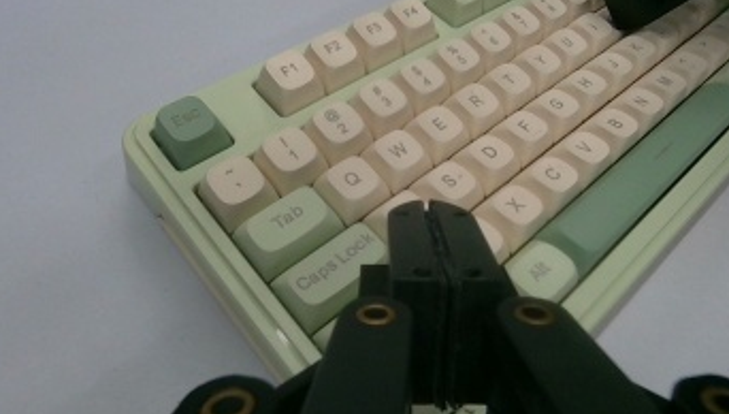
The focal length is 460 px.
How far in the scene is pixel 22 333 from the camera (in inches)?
5.55

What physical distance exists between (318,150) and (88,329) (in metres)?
0.089

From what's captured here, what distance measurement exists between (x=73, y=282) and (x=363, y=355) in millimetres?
131

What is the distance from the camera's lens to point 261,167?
14.3 centimetres

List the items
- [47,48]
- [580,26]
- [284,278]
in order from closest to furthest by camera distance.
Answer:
[284,278] < [580,26] < [47,48]

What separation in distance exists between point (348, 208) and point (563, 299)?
0.067 meters

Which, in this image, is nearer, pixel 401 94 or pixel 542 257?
pixel 542 257

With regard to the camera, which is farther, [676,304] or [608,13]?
[608,13]

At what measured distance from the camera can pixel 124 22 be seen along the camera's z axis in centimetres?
23.1

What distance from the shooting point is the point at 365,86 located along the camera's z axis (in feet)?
0.520

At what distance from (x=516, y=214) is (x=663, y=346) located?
6.8 centimetres

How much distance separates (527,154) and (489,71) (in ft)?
0.139

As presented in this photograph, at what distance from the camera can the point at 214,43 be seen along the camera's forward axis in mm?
225

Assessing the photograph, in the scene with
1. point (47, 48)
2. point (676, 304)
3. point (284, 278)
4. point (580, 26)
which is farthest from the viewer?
point (47, 48)

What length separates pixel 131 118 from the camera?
0.638 feet

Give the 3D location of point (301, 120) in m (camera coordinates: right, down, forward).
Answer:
(-0.021, -0.029, 0.158)

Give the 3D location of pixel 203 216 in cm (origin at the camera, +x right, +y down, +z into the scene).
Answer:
(-4.7, 0.3, 13.5)

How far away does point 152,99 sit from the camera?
0.661 feet

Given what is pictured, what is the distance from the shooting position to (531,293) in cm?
12.4

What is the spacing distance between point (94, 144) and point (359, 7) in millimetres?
145

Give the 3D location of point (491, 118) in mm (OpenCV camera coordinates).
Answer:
(45, -31, 163)

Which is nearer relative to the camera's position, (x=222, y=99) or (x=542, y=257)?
(x=542, y=257)

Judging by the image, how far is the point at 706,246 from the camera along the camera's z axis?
168 millimetres
